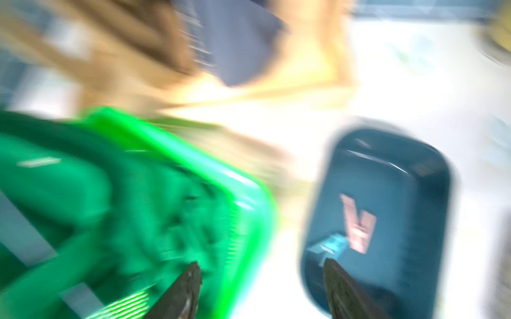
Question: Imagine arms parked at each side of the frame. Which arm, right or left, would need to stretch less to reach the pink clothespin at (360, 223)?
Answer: right

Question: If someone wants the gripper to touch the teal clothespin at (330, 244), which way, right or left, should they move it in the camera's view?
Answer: right

